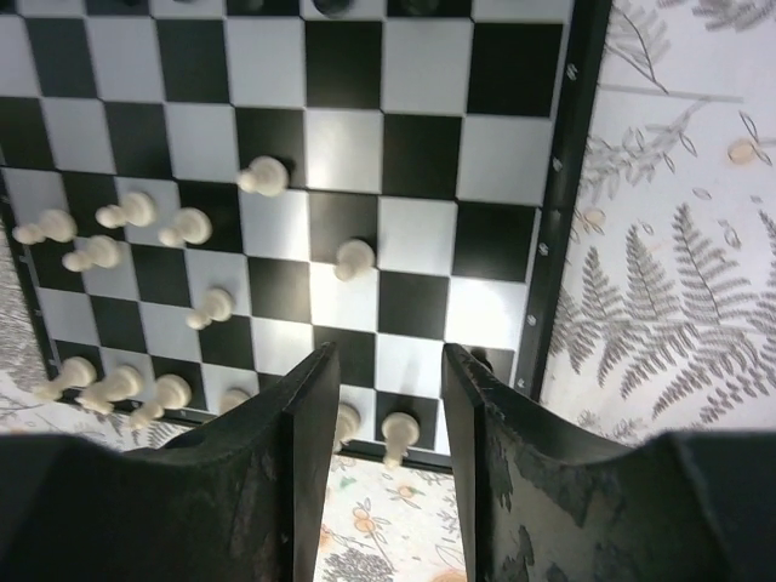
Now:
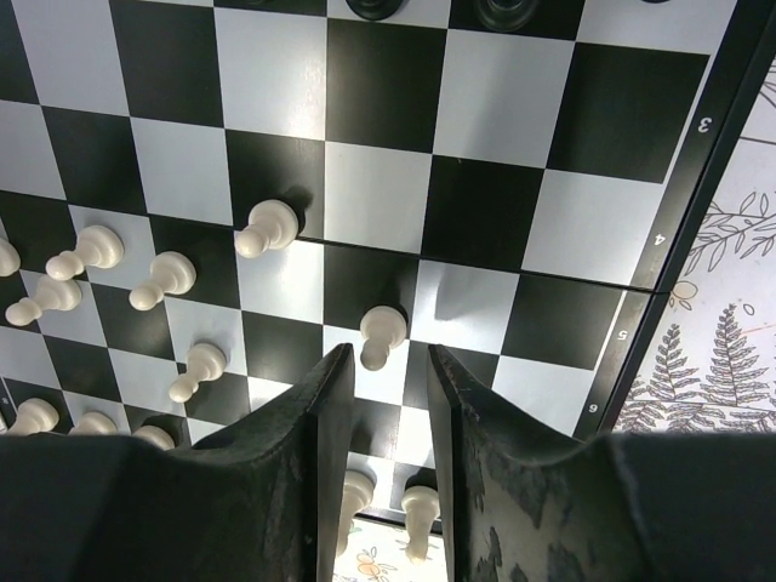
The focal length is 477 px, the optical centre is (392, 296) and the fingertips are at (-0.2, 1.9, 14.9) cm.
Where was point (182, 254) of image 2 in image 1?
[200, 209]
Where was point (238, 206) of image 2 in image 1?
[242, 166]
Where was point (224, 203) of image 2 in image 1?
[232, 165]
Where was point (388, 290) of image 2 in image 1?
[359, 228]
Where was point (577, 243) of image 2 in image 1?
[496, 173]
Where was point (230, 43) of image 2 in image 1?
[236, 41]
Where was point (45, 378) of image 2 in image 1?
[87, 336]
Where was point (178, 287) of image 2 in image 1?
[196, 235]
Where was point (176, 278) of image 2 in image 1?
[195, 227]
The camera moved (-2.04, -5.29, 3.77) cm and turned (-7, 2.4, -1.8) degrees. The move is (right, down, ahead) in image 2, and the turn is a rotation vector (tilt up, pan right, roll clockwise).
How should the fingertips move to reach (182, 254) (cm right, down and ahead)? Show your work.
Match in image 1: (200, 209)
Lens distortion: small
Corrected for the turn = (200, 209) rotated by (7, -2.4, 1.8) degrees = (174, 138)
Parallax in y = 138 − 254 = -116 px
Pixels from centre = 138 − 296 = -158 px
Depth = (focal length × move down − pixels from centre × move ahead) / parallax = (477 × (-5.29) − (-158) × 3.77) / (-116) = (-2523.33 − (-595.66)) / (-116) = -1927.67 / (-116) = 16.6 cm
Right of the camera = (x − centre x) × depth / focal length = (182 − 392) × 16.6 / 477 = -7.3 cm
Down from the camera = (y − centre y) × depth / focal length = (254 − 296) × 16.6 / 477 = -1.5 cm
From the fingertips = (right, down, depth) − fingertips = (-7.3, -1.5, 16.6) − (-0.2, 1.9, 14.9) = (-7.1, -3.4, 1.7) cm
Is that point where the fingertips would close? no
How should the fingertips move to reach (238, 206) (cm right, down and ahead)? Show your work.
Match in image 1: (242, 166)
Lens distortion: small
Corrected for the turn = (242, 166) rotated by (7, -2.4, 1.8) degrees = (218, 93)
Parallax in y = 93 − 206 = -113 px
Pixels from centre = 93 − 296 = -203 px
Depth = (focal length × move down − pixels from centre × move ahead) / parallax = (477 × (-5.29) − (-203) × 3.77) / (-113) = (-2523.33 − (-765.31)) / (-113) = -1758.02 / (-113) = 15.6 cm
Right of the camera = (x − centre x) × depth / focal length = (238 − 392) × 15.6 / 477 = -5.0 cm
Down from the camera = (y − centre y) × depth / focal length = (206 − 296) × 15.6 / 477 = -2.9 cm
From the fingertips = (right, down, depth) − fingertips = (-5.0, -2.9, 15.6) − (-0.2, 1.9, 14.9) = (-4.8, -4.8, 0.7) cm
Is that point where the fingertips would close? no
